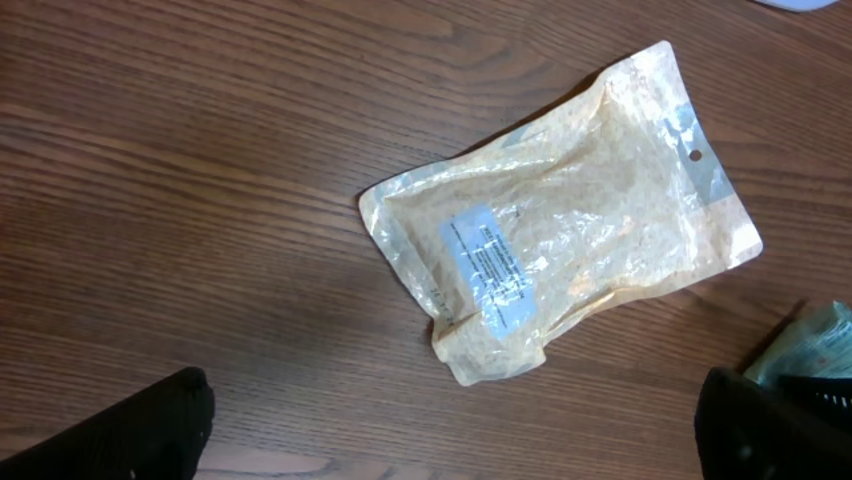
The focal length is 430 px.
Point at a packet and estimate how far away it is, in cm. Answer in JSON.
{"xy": [551, 227], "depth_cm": 26.2}
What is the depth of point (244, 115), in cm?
24.8
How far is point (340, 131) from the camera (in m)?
0.260
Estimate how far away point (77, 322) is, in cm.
23.5
